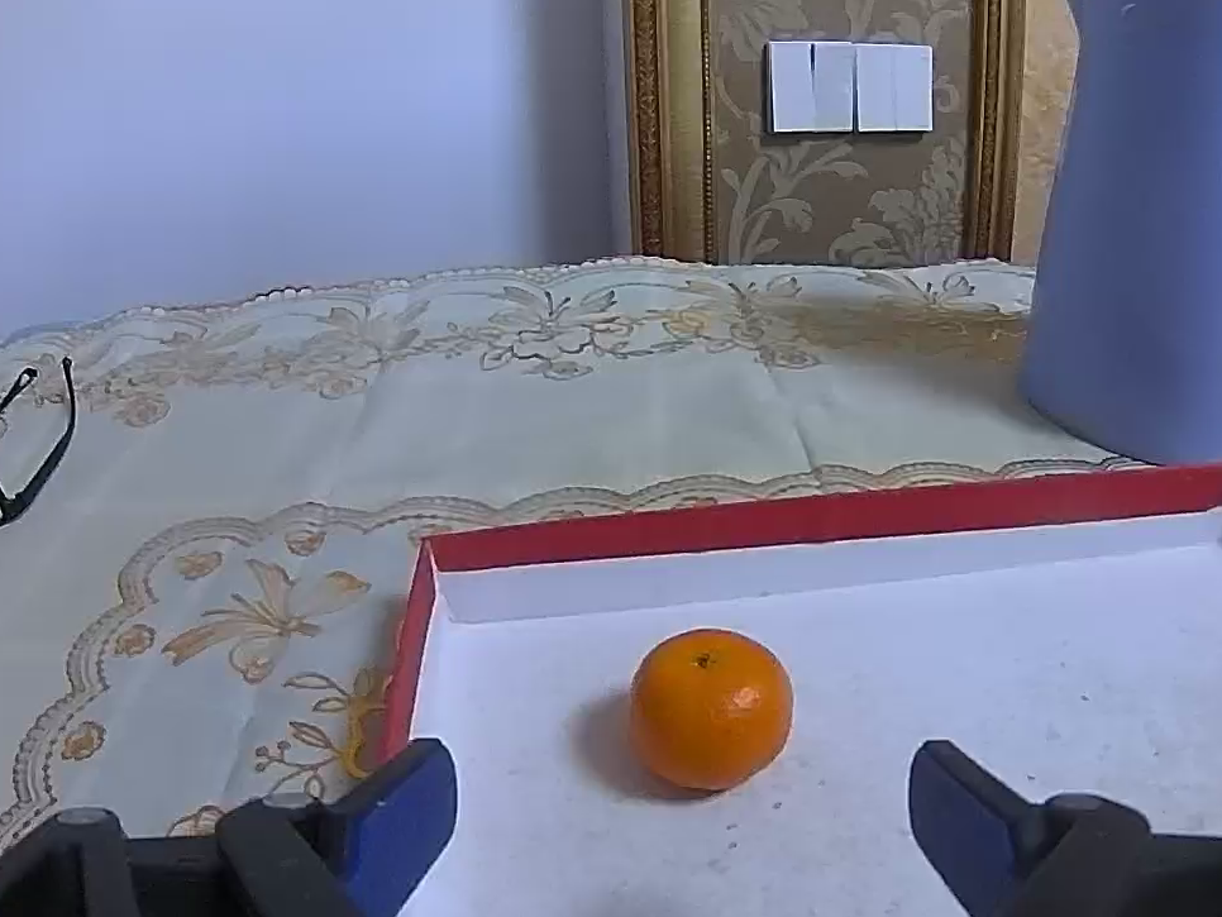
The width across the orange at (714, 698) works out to 4 centimeters.
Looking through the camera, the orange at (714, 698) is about 24 centimeters away.
